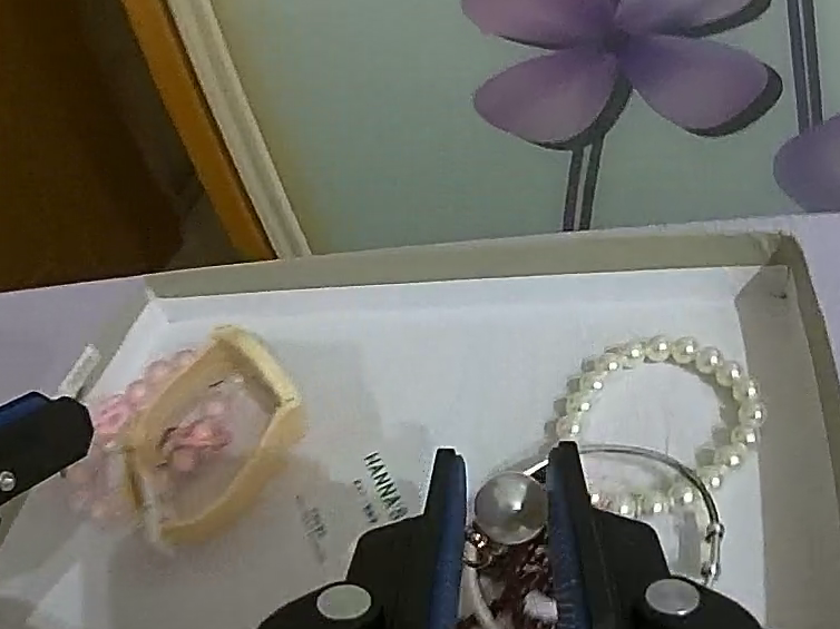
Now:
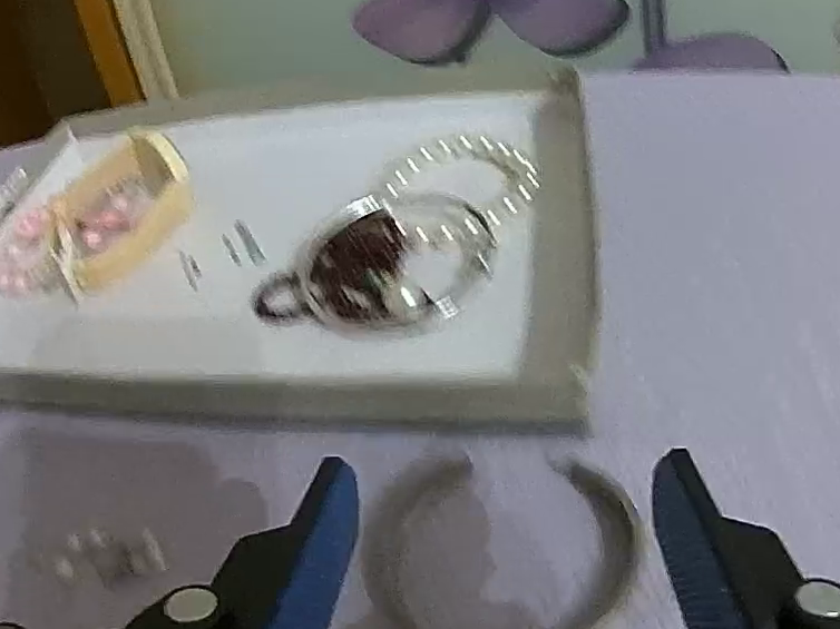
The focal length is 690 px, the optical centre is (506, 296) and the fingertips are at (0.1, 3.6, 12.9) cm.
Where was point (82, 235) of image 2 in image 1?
[171, 458]
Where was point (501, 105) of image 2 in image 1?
[698, 283]
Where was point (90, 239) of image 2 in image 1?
[181, 464]
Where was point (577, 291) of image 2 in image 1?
out of view
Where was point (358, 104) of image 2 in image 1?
[510, 276]
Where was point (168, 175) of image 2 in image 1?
[273, 395]
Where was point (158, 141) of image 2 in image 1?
[254, 350]
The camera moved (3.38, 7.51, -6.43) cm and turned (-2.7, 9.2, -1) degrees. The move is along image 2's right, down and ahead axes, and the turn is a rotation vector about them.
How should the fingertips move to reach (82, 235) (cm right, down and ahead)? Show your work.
Match in image 1: (171, 458)
Lens distortion: too large to triangulate
Estimated depth ≈ 27.8 cm
Right of the camera ≈ -19.9 cm
Down from the camera ≈ -2.9 cm
Offset = (right, down, depth) - fingertips = (-19.9, -2.9, 27.8) - (0.1, 3.6, 12.9) = (-20.0, -6.5, 14.9) cm
Between the fingers? no
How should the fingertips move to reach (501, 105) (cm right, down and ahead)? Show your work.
Match in image 1: (698, 283)
Lens distortion: small
With the camera's turn undone = (698, 283) rotated by (2.7, -9.2, 1) degrees = (583, 254)
Disparity in y = 254 - 105 = 149 px
Pixels from centre = 254 - 296 = -42 px
Depth = (focal length · move down - pixels from centre · move ahead) / disparity = (690 · 7.51 - (-42) · (-6.43)) / 149 = (5181.9 - 270.06) / 149 = 4911.84 / 149 = 33.0 cm
Right of the camera ≈ -0.2 cm
Down from the camera ≈ -9.4 cm
Offset = (right, down, depth) - fingertips = (-0.2, -9.4, 33.0) - (0.1, 3.6, 12.9) = (-0.3, -13.0, 20.1) cm
Between the fingers? no
